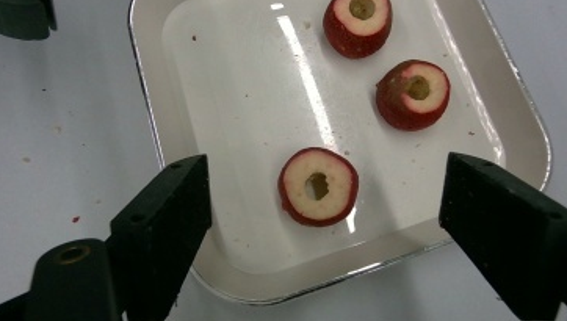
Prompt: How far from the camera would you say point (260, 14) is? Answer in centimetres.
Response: About 16.2 cm.

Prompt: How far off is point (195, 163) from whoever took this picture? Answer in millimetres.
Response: Roughly 88 mm.

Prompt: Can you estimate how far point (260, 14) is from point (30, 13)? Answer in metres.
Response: Estimated: 0.093 m.

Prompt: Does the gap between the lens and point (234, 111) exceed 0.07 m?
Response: Yes

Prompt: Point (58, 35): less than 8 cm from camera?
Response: No

